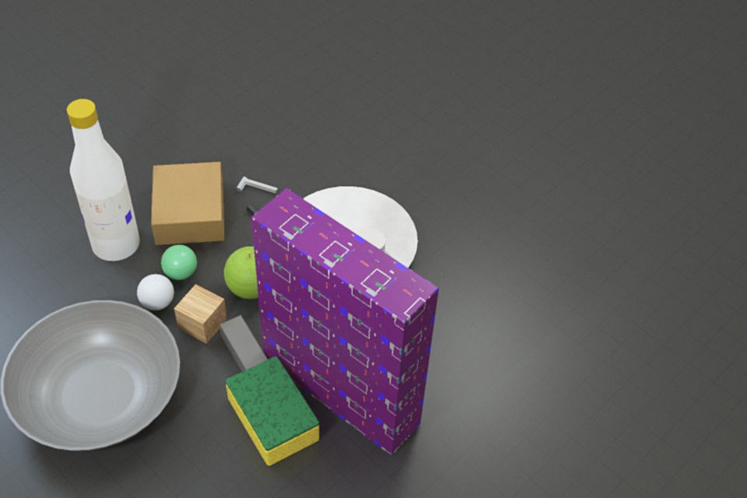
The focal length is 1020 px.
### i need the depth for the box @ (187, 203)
About 1.29 m from the camera.

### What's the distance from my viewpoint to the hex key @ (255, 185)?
About 1.36 m from the camera.

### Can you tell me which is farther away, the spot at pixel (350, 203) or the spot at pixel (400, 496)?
The spot at pixel (350, 203) sits farther back.

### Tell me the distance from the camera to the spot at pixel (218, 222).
Its depth is about 1.27 m.

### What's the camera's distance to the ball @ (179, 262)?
About 1.23 m from the camera.

